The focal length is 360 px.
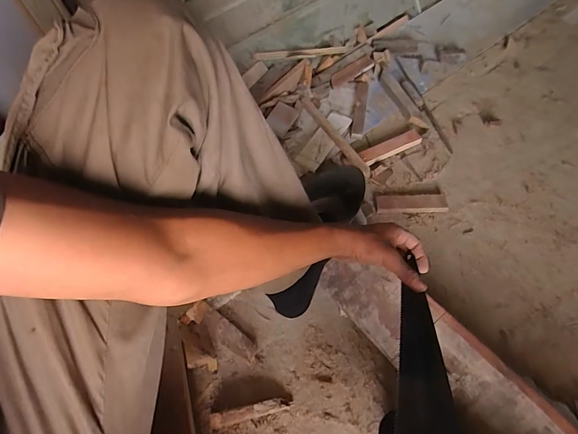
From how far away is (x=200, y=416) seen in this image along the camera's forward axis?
0.623 m

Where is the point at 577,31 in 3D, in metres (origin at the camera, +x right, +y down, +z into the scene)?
(0.831, -0.535, 1.043)

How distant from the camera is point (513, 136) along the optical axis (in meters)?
0.865

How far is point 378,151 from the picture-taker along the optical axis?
847 millimetres

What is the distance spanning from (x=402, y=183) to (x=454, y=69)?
401mm

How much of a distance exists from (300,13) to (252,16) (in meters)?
0.133

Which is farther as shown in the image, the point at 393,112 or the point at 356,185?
the point at 393,112

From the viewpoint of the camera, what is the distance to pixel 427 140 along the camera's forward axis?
86.4cm

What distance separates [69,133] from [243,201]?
0.175 meters

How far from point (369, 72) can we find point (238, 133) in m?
0.720

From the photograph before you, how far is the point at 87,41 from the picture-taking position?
0.246m

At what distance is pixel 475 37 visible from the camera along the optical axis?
102.8 cm

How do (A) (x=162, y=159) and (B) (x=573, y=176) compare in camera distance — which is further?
(B) (x=573, y=176)

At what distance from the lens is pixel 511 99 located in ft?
3.010

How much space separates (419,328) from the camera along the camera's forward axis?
63.4 cm

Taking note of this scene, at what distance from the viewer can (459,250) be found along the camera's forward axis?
2.422 feet

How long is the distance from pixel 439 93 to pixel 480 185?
28.9cm

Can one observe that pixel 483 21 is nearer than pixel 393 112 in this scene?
No

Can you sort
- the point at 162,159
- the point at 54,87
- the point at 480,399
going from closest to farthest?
the point at 54,87
the point at 162,159
the point at 480,399

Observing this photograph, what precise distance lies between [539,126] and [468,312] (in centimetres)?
52.1

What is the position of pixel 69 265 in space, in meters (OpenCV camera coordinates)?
(-0.140, 0.031, 0.231)

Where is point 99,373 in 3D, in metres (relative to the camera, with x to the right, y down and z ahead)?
(-0.156, 0.129, 0.297)

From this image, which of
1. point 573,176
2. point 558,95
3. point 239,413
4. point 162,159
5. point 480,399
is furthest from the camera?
point 558,95
